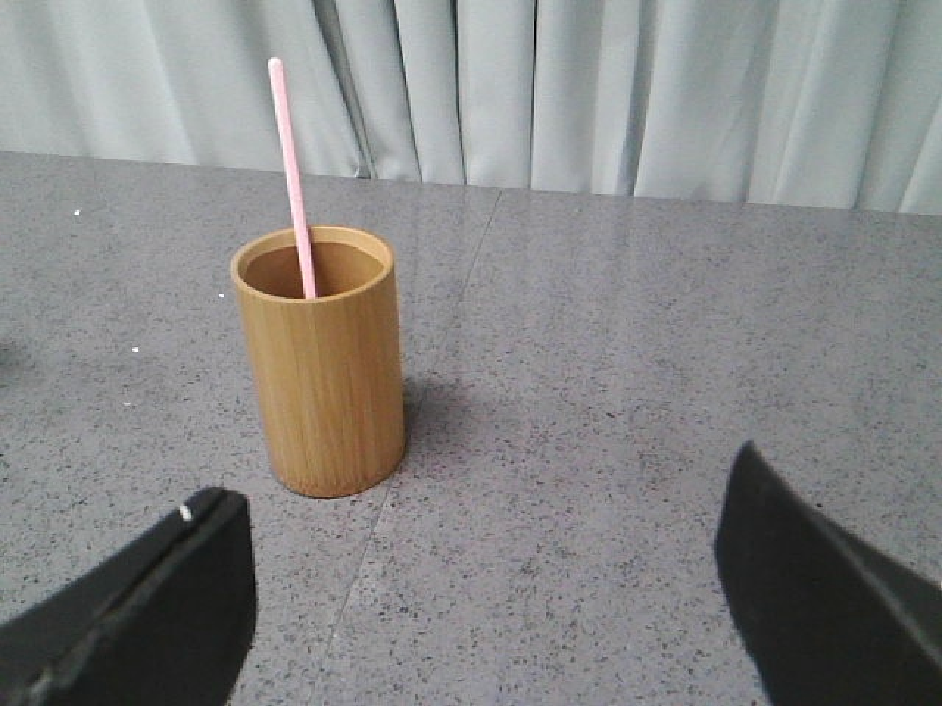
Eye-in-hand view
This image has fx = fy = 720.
From the wrist camera's point of view, how high or low is the pale pink chopstick relative to the gripper's aim?
=> up by 6.8 cm
Is the pale pink chopstick on the gripper's right or left side?
=> left
For alignment with the yellow-brown bamboo holder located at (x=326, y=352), is a left correction of the hand required?
=> yes
